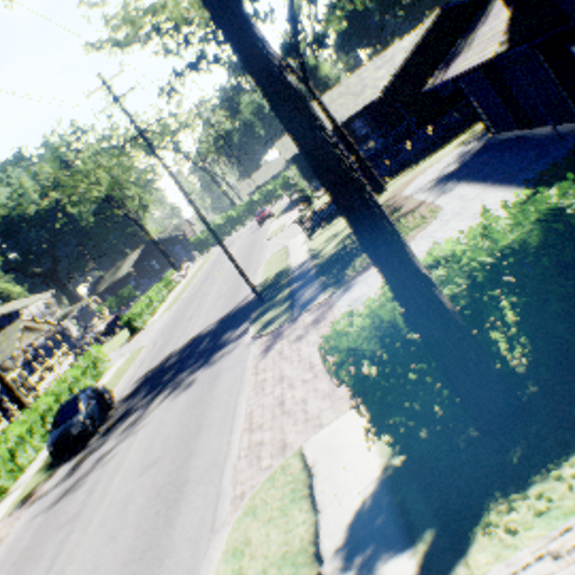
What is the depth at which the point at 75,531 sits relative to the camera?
1777 cm

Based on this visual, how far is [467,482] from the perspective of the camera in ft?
28.5

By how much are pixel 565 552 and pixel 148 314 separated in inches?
2173

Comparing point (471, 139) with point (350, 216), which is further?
point (471, 139)

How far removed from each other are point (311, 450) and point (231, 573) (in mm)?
2803

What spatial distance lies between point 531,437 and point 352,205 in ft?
12.1

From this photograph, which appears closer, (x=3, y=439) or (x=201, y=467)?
(x=201, y=467)

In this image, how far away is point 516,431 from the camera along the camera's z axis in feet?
29.2

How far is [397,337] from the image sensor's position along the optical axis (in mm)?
9284

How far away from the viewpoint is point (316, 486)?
11.2m

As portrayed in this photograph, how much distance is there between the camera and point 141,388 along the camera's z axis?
30.9 metres

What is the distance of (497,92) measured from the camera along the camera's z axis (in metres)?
27.4

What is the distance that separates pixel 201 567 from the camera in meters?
11.4

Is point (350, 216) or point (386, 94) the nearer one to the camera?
point (350, 216)

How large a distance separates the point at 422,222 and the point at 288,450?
1288cm

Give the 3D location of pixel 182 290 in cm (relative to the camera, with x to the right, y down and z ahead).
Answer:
(-1017, 9, 6551)

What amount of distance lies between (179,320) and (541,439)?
37848mm

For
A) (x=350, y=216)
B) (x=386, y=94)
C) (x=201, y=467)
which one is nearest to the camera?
(x=350, y=216)

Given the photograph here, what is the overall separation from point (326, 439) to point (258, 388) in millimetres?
6133

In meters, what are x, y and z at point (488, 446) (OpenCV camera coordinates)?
(2.65, 2.06, 9.21)

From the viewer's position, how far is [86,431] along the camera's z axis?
89.0 feet

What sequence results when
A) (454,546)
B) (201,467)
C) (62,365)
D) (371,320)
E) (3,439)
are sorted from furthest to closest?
1. (62,365)
2. (3,439)
3. (201,467)
4. (371,320)
5. (454,546)

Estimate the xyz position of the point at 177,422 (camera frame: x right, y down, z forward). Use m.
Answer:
(-3.35, 4.05, 21.00)
